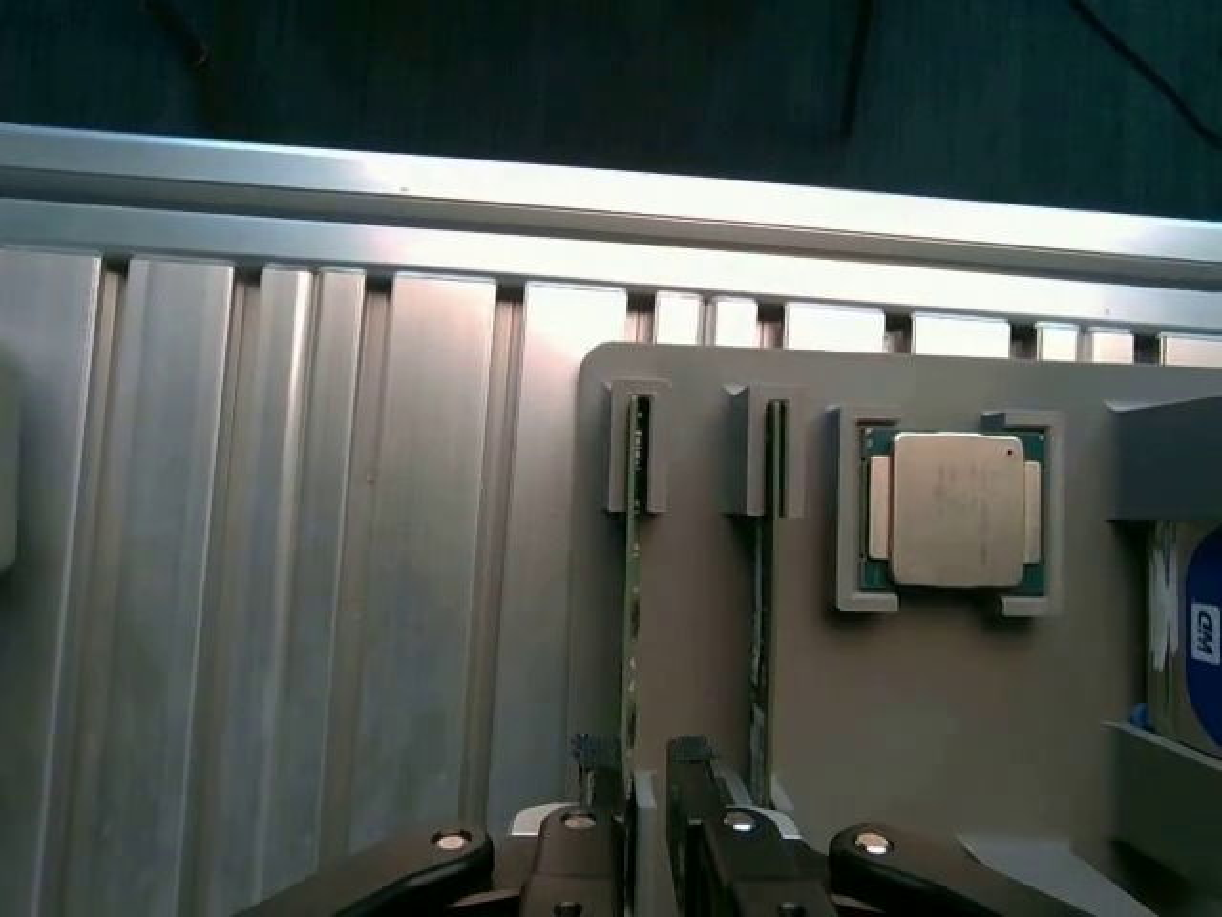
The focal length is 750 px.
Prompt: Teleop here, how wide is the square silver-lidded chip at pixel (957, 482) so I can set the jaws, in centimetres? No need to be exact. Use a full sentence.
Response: For the square silver-lidded chip at pixel (957, 482), the width is 4 centimetres.

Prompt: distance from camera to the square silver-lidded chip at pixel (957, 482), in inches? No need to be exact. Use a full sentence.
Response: In this image, the depth of the square silver-lidded chip at pixel (957, 482) is roughly 8 inches.

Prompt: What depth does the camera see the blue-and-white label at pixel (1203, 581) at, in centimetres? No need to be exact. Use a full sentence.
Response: The depth of the blue-and-white label at pixel (1203, 581) is 20 centimetres.

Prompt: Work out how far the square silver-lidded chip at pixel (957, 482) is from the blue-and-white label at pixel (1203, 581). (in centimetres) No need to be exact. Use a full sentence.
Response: The distance from the square silver-lidded chip at pixel (957, 482) to the blue-and-white label at pixel (1203, 581) is 7 centimetres.

